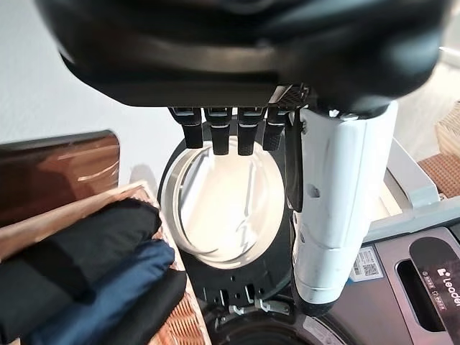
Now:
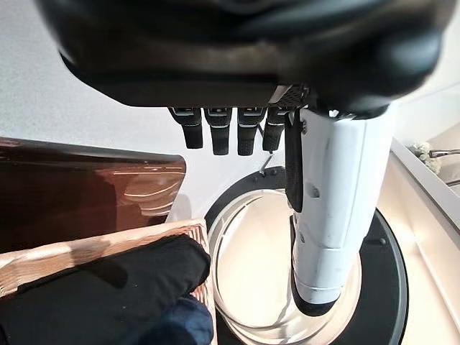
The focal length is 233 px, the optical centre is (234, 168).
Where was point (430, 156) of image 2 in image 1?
hidden
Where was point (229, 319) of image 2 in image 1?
[191, 251]
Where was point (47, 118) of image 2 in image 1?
out of view
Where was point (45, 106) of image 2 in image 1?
out of view
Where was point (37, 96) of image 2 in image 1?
out of view
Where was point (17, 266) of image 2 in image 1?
out of view
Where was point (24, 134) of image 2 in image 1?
out of view
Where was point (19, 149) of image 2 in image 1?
out of view
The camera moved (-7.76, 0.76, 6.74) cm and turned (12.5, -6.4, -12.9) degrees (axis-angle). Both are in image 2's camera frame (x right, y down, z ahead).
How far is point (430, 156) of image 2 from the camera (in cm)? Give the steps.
Match in image 1: hidden, so can't triangulate
Estimated depth ~ 143.9 cm
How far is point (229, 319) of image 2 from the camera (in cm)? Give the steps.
Match in image 1: (191, 251)
Lens distortion: small
With the camera's turn undone = (191, 251) rotated by (-12.5, 6.4, 12.9) degrees = (189, 301)
Disparity in x = 189 - 229 = -40 px
Pixels from centre = 189 - 234 = -45 px
Depth = (focal length * move right - pixels from centre * move ahead) / disparity = (233 * (-7.76) - (-45) * 6.74) / (-40) = (-1808.08 - (-303.3)) / (-40) = -1504.78 / (-40) = 37.6 cm
